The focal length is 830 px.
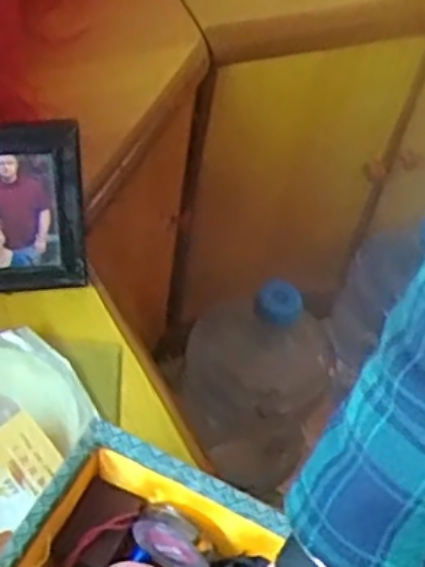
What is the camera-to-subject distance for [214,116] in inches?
41.03

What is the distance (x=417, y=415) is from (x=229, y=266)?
96.3 cm

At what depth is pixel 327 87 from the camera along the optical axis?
3.579ft

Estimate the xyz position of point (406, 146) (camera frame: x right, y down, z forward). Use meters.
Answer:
(0.278, -0.194, 1.244)

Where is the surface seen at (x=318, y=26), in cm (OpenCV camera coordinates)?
(12.3, -29.8, 101.5)

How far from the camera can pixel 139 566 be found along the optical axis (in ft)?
1.510

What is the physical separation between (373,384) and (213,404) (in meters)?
0.803

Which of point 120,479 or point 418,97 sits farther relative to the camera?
point 418,97

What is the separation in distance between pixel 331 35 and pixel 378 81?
124mm

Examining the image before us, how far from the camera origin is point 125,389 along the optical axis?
2.004 ft

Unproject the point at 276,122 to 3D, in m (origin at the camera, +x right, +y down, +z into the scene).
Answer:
(0.082, -0.206, 1.106)

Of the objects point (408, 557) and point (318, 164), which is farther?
point (318, 164)

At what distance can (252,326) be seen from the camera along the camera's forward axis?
1123 millimetres

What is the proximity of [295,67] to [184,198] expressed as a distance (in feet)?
0.710

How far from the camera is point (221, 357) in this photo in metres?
1.129

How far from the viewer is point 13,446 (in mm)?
549

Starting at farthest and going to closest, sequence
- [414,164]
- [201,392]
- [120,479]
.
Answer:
[414,164] > [201,392] > [120,479]

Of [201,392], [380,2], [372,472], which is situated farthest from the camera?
[201,392]

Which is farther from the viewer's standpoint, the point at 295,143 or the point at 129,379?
the point at 295,143

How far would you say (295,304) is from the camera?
3.579ft

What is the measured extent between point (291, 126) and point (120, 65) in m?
0.313

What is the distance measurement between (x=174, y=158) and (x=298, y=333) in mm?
288

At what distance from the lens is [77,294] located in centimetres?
66.1
